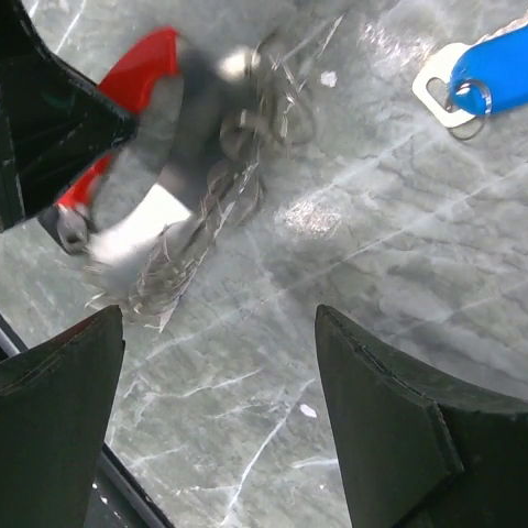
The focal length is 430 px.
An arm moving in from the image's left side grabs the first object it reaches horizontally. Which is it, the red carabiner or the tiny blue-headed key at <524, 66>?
The red carabiner.
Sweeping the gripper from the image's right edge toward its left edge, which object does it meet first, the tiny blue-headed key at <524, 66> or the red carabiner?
The tiny blue-headed key.
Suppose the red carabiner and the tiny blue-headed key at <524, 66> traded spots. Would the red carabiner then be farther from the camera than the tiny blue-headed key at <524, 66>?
No.
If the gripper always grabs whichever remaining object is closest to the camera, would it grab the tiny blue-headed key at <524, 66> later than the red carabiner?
No.
